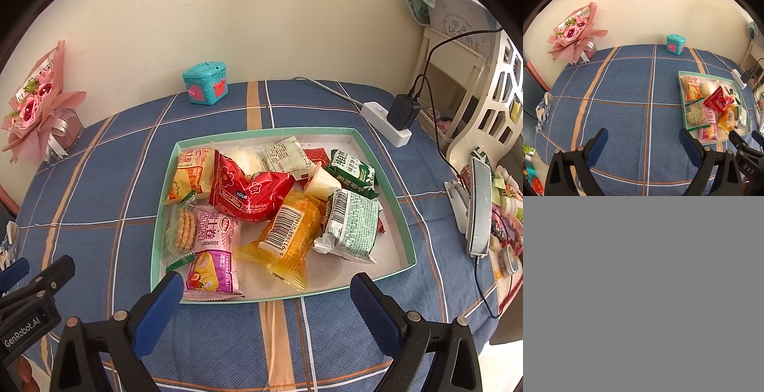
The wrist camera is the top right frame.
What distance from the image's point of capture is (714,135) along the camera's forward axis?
165mm

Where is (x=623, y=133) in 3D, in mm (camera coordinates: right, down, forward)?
(-51, 75, 224)

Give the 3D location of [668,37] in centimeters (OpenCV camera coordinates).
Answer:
(11.4, -29.5, 32.5)

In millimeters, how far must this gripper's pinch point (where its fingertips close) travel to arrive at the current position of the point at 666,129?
111

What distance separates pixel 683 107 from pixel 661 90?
3.56 inches

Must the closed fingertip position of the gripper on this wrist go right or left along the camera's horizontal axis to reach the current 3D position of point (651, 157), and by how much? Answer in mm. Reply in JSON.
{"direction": "right", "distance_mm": 20}

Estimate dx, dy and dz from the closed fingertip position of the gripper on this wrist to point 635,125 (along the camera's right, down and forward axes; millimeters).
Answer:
(-18, 21, 102)

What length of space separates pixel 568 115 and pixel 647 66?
1.171 ft

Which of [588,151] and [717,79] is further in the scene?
[717,79]

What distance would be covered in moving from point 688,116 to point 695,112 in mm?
21

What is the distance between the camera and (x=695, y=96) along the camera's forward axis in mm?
218

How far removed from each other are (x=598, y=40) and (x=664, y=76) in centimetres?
47.3

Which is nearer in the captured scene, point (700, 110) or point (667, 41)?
point (700, 110)

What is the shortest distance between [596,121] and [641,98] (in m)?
0.151

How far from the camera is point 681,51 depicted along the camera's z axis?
14.54 inches

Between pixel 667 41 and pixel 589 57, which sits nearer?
pixel 667 41

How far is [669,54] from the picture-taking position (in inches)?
14.90

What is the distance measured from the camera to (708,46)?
374mm

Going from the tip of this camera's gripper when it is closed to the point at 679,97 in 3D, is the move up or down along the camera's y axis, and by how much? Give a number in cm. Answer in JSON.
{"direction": "up", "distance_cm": 5.3}

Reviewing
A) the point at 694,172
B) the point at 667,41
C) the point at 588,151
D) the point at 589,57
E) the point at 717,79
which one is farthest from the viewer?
the point at 589,57

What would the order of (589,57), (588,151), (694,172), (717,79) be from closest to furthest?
(588,151), (694,172), (717,79), (589,57)

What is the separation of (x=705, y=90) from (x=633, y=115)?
0.729 ft

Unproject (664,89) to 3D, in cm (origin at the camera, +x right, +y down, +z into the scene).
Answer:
(6.6, -4.4, 28.0)

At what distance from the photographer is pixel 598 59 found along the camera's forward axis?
416mm

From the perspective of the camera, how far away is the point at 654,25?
13.63 inches

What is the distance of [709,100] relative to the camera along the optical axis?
0.197 m

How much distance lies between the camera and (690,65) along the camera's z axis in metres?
0.325
